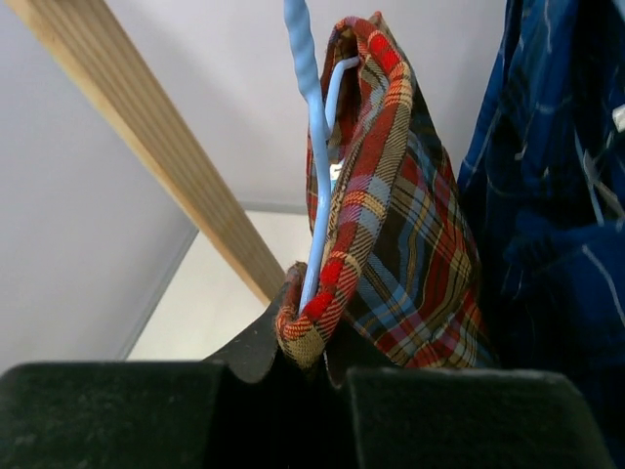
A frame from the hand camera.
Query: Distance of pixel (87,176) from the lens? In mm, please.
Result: Maybe 694 millimetres.
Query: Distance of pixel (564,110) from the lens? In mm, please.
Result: Maybe 213 millimetres.
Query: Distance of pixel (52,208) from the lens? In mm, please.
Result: Maybe 644 millimetres.
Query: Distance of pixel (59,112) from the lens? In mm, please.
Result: Maybe 637 millimetres.
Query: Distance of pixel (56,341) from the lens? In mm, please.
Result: Maybe 675 millimetres.
